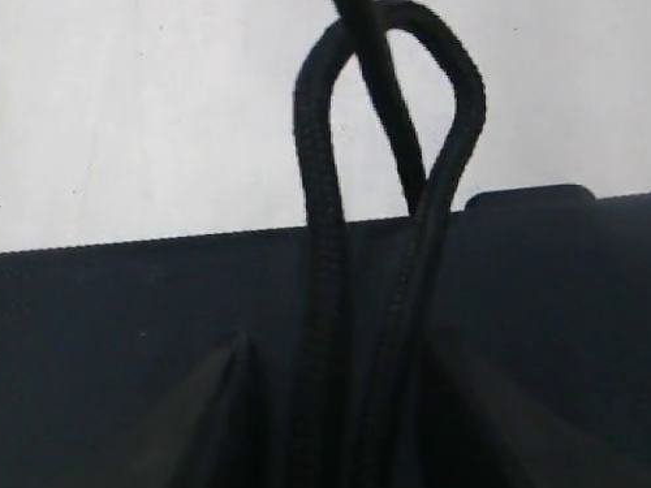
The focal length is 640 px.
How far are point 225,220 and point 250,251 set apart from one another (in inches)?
3.20

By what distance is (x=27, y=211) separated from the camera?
22.9 centimetres

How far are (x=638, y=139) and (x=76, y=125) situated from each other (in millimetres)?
211

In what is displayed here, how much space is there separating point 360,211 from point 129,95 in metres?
0.102

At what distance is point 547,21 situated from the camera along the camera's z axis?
0.863 feet

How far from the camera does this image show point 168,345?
140mm

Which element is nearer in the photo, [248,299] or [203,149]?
[248,299]

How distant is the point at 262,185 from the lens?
23.2 centimetres

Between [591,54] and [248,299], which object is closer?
[248,299]

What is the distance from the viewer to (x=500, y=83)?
25.0 cm

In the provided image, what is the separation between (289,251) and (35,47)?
0.176 metres

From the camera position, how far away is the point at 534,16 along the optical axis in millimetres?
264

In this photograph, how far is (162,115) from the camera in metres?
0.246

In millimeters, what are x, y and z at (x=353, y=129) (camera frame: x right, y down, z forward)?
(11, -43, 242)

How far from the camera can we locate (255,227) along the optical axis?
22.5 centimetres

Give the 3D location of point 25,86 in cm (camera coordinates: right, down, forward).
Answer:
(-11.6, -6.1, 25.2)

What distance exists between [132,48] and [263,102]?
60 millimetres

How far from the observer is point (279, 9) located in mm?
267

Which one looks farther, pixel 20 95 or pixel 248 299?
pixel 20 95

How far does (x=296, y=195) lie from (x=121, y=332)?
10.1 centimetres

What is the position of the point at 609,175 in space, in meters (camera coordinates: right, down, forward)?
(0.103, -0.025, 0.233)
